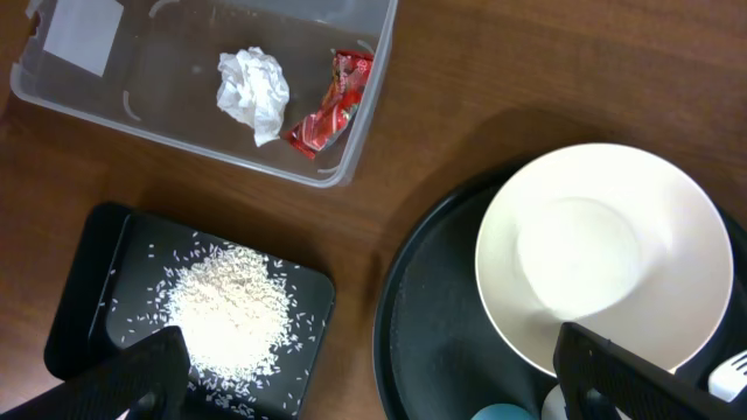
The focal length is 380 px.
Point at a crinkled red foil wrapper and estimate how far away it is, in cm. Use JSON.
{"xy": [315, 133], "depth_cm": 36.9}
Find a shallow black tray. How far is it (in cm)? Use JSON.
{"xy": [452, 371], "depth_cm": 37.0}
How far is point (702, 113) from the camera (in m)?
0.362
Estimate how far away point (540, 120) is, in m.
0.377
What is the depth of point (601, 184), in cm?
35.1
